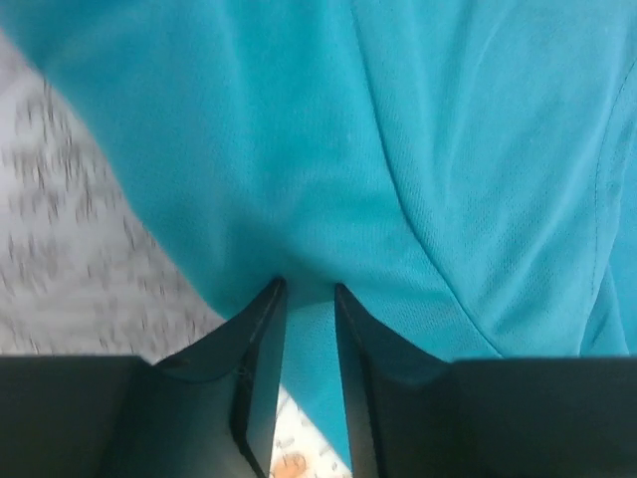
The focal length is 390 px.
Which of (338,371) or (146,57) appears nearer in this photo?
(146,57)

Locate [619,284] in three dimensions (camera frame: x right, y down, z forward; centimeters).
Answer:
(16.0, 2.2, 20.0)

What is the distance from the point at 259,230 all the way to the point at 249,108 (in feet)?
0.136

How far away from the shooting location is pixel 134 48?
11.0cm

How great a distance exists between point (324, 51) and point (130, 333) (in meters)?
0.119

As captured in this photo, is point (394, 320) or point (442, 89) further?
point (394, 320)

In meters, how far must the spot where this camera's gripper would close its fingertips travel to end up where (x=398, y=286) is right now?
0.038

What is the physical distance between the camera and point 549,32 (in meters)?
0.148

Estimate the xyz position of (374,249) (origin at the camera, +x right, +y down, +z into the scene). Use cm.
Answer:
(2.5, 0.3, 15.2)

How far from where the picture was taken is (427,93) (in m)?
0.141

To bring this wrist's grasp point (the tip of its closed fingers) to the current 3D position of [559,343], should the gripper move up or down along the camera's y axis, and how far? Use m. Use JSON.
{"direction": "down", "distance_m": 0.033}

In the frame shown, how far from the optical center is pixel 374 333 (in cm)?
9.3

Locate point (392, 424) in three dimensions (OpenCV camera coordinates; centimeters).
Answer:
(1.1, 2.5, 5.3)

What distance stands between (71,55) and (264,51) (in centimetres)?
5.4

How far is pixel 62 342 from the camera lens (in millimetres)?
136

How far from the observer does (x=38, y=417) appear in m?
0.030

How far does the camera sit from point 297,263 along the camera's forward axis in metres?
0.147

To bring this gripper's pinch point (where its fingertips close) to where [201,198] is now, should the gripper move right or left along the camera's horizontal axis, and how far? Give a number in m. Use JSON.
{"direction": "left", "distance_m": 0.035}

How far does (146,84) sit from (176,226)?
45 millimetres

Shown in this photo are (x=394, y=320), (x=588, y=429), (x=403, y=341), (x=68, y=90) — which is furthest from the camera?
(x=394, y=320)

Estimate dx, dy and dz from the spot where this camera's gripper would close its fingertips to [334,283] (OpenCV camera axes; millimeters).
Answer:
(11, -2, 5)

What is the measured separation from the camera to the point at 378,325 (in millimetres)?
100

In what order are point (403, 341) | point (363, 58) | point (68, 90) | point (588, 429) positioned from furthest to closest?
1. point (363, 58)
2. point (68, 90)
3. point (403, 341)
4. point (588, 429)

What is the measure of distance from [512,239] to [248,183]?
11.6cm

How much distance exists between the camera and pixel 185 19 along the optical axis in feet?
0.359

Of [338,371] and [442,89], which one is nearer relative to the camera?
[442,89]

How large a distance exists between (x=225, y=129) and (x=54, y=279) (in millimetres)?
75
